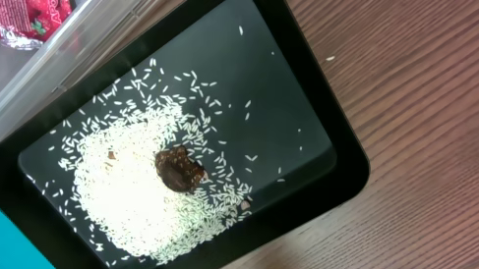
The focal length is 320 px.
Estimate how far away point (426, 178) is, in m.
0.283
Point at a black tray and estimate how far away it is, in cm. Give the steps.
Position in the image: (327, 178)
Opposite edges: (113, 57), (223, 264)
Span in the image = sqrt((223 - 113)^2 + (264 - 57)^2) = 234 px
Actual span ≈ 19.8 cm
Distance from the camera = focal length * actual span / span in the image = 320 * 19.8 / 234 = 27.1 cm
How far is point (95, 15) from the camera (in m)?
0.175
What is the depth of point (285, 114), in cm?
26.6
